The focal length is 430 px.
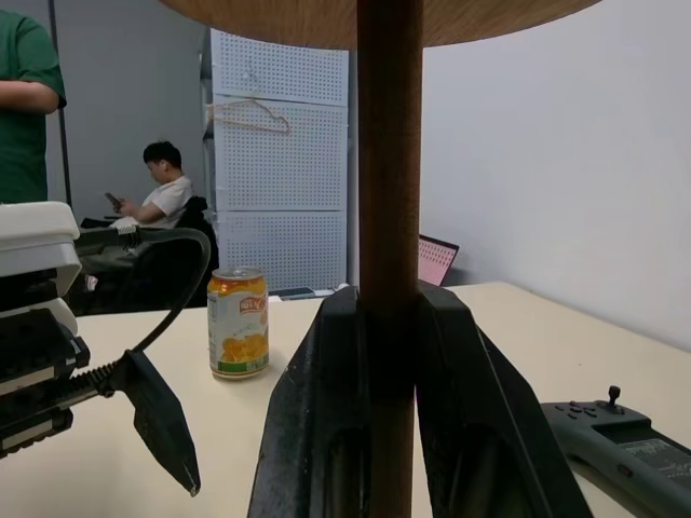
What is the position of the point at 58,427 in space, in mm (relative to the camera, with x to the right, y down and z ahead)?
(-132, 79, 198)

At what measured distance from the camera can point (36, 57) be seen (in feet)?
3.835

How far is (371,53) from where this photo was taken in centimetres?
7.8

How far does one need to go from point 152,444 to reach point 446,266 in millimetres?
933

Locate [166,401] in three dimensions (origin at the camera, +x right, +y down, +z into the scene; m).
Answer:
(-0.079, 0.065, 0.192)

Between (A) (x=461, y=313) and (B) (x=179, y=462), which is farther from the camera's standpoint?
(B) (x=179, y=462)

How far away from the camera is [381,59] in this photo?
7.7 centimetres

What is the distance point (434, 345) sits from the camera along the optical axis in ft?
0.236

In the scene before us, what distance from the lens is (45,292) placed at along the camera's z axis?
0.173 meters

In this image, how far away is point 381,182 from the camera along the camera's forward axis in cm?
7.9

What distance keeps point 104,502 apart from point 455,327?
1.011 ft

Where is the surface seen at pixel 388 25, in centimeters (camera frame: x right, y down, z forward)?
(0.9, -4.2, 7.6)

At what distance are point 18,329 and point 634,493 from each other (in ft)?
1.206

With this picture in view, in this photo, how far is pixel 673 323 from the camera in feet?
1.984

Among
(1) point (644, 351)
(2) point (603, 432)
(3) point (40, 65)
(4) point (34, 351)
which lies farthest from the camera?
(3) point (40, 65)

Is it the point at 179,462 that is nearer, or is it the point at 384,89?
the point at 384,89

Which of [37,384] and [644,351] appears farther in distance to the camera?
[644,351]

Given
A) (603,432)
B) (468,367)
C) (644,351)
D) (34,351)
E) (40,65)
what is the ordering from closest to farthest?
(468,367), (34,351), (603,432), (644,351), (40,65)

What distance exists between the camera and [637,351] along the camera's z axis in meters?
0.562

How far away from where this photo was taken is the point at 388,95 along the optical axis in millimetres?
77

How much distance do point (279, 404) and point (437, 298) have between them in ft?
0.119

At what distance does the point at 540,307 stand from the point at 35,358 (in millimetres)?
748
